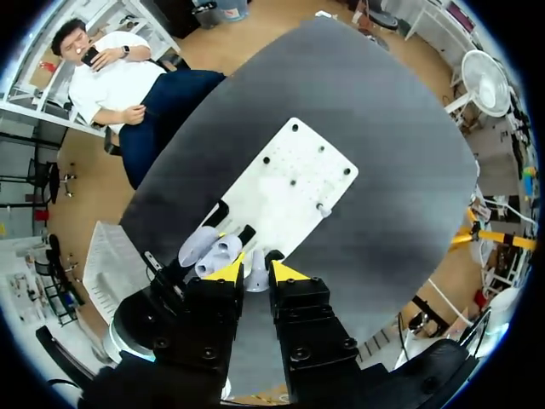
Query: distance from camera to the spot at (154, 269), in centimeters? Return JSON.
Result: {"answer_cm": 17.5}
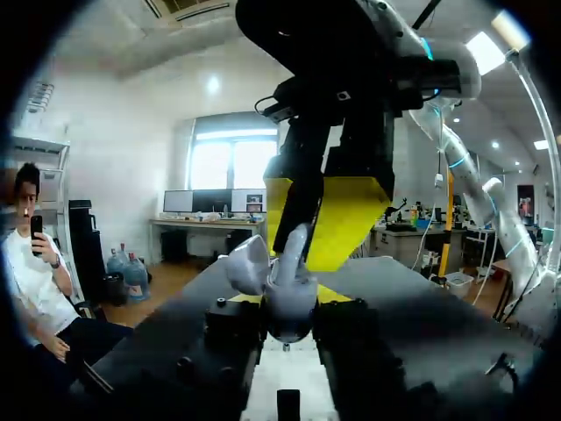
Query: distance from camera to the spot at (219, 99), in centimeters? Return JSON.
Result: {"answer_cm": 225.9}
